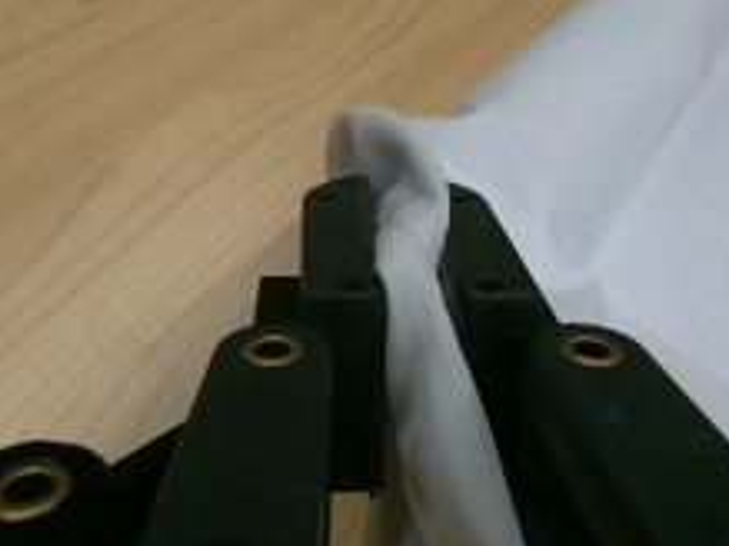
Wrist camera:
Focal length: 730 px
Estimate depth: the cloth seen at <421, 337>.
8.3 cm
Estimate depth: the spot at pixel <138, 474>.
6.7 cm
Estimate depth: the spot at pixel <254, 291>.
18.7 cm
